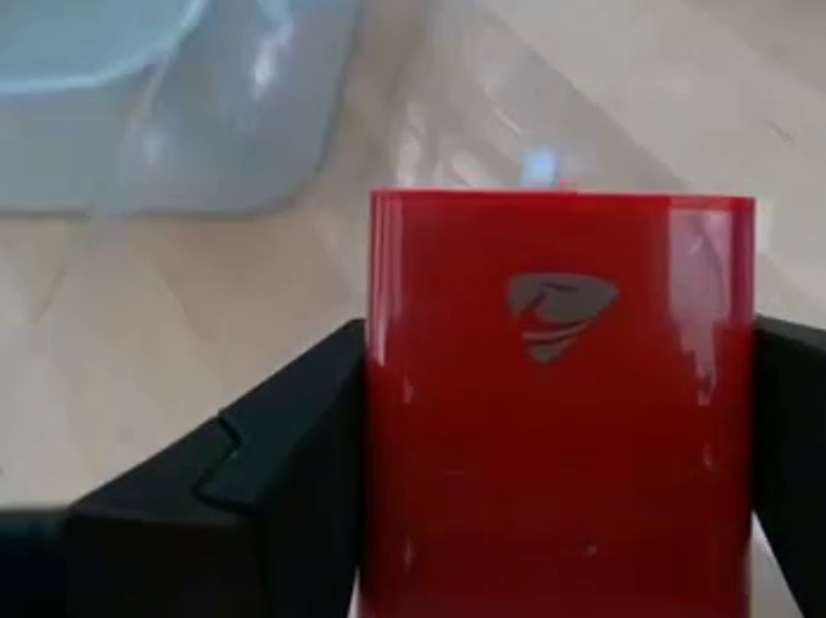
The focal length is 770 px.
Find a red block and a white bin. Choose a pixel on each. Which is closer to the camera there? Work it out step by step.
Red block: pixel (559, 304), depth ≈ 8.3 cm
White bin: pixel (86, 36), depth ≈ 31.3 cm
Comparison: 8.3 < 31.3
Answer: red block
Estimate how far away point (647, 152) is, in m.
0.226
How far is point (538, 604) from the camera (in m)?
0.081
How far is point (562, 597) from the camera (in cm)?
8.1
